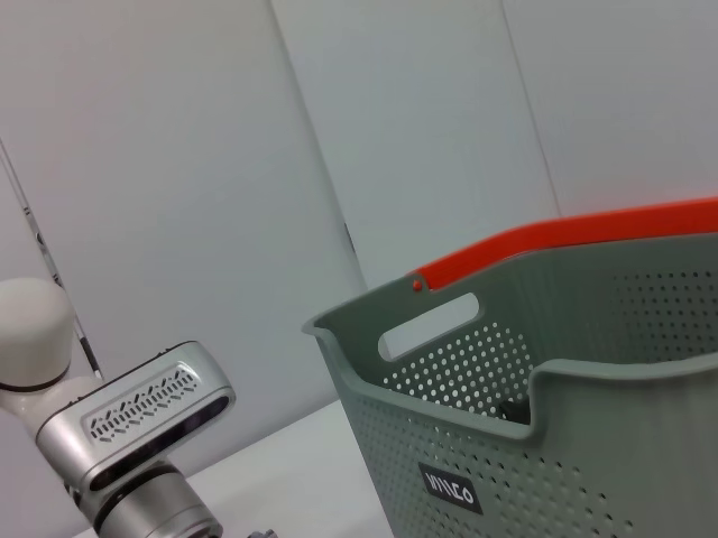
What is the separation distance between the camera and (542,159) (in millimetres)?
627

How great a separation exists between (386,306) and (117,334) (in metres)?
0.42

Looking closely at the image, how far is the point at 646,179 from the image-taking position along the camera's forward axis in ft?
1.77

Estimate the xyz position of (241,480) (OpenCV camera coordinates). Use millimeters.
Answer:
(-145, 244, 796)

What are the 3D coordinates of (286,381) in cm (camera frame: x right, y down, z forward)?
(-10.9, 15.3, 93.7)

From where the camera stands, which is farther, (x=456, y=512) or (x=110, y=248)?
(x=110, y=248)

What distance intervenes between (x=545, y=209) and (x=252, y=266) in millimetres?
422

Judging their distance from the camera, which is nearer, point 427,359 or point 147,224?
point 427,359

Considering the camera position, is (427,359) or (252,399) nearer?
(427,359)

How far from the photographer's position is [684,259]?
1.657 ft

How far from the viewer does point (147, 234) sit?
0.85 metres

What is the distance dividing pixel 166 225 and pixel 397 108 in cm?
32.7

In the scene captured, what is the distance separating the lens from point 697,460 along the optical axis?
25.0cm

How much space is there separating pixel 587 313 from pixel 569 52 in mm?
221

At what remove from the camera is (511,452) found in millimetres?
332

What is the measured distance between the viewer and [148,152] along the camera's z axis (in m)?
0.85

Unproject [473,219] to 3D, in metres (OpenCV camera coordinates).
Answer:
(0.117, -0.056, 0.734)

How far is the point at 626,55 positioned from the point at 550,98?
3.38 inches

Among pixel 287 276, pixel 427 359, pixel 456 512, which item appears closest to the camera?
pixel 456 512

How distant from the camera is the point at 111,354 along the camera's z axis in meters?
0.84

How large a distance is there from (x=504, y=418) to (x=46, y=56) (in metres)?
0.65

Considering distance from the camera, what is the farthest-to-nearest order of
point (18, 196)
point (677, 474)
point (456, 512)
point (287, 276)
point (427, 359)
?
point (287, 276) → point (18, 196) → point (427, 359) → point (456, 512) → point (677, 474)

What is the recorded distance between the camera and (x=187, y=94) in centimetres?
86.7
